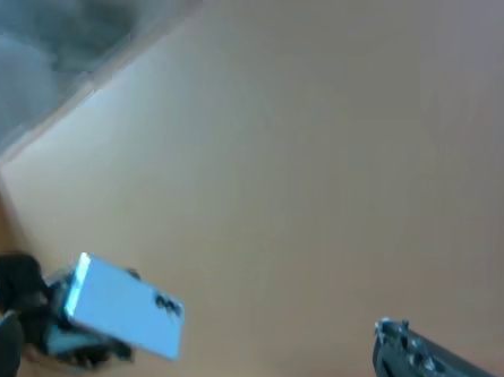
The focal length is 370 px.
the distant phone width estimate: 0.069 meters
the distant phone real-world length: 0.140 meters
